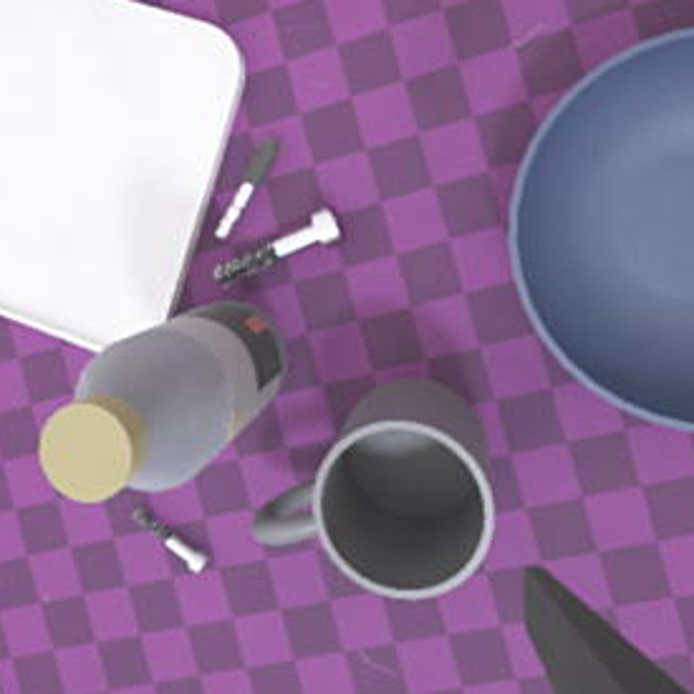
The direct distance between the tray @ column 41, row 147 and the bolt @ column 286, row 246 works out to 13.8 cm.
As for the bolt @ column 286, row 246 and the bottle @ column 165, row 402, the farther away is the bolt.
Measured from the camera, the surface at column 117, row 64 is 37.0 cm away.
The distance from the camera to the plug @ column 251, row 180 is 36.4 cm.
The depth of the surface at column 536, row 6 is 34.1 cm.
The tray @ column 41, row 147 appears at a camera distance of 38.3 cm.
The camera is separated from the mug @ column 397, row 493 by 38.6 cm.
